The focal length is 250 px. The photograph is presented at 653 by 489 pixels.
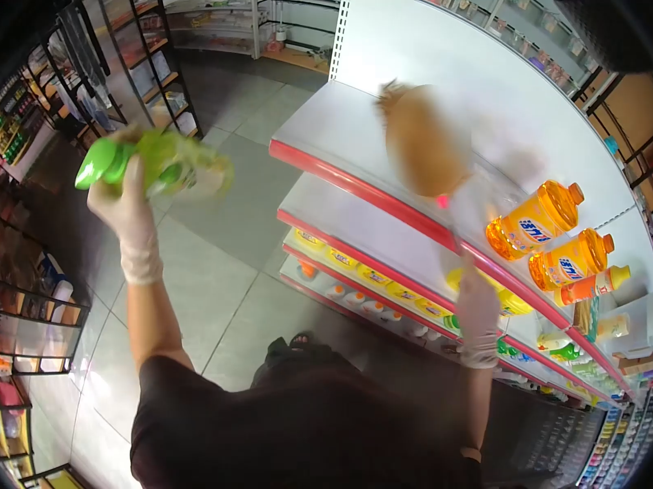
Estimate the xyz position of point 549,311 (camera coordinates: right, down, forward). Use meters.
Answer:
(0.552, 0.159, 0.415)

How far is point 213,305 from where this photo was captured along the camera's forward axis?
1.241m

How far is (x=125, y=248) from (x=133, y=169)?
0.371 feet

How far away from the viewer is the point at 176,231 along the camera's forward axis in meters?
1.350

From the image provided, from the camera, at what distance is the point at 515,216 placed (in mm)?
361

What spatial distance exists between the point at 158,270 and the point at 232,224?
1.246m

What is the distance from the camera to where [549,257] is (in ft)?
1.235

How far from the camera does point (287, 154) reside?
1.490 feet

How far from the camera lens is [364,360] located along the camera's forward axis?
1.416 metres

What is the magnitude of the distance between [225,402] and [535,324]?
1.058 m

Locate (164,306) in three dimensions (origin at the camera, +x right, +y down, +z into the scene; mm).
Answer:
(-218, 84, 281)

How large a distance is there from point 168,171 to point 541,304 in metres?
0.725

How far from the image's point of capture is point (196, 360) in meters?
1.128

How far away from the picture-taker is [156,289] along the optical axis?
25.7cm

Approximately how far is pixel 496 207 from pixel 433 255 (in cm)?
24.5

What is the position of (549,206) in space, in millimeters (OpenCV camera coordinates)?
(372, -65, 288)

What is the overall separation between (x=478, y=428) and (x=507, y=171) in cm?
59.1

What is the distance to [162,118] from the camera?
3.714ft
